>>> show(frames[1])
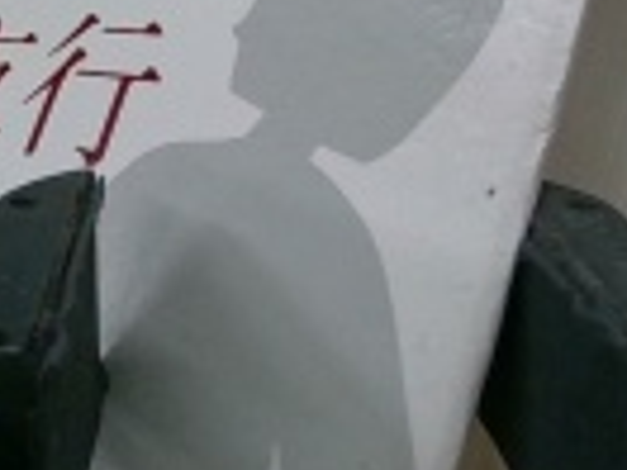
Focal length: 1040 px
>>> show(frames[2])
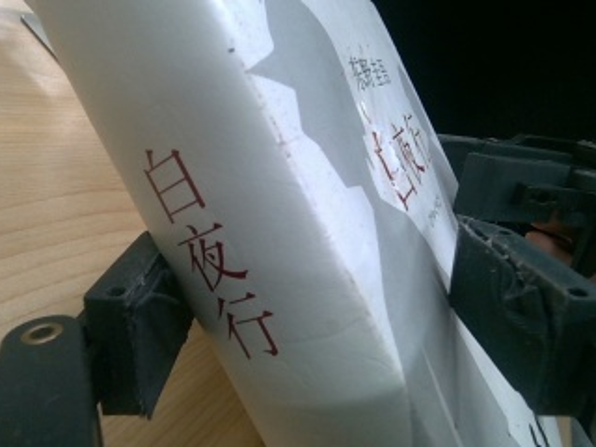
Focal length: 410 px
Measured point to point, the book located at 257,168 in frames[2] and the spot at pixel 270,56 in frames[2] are 2.1 centimetres apart.
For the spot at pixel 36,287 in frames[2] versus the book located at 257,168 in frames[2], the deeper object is the spot at pixel 36,287 in frames[2].
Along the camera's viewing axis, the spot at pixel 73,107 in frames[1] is 11.4 centimetres out.
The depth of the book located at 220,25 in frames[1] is 10.5 centimetres.
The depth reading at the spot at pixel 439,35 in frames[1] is 9.3 centimetres.
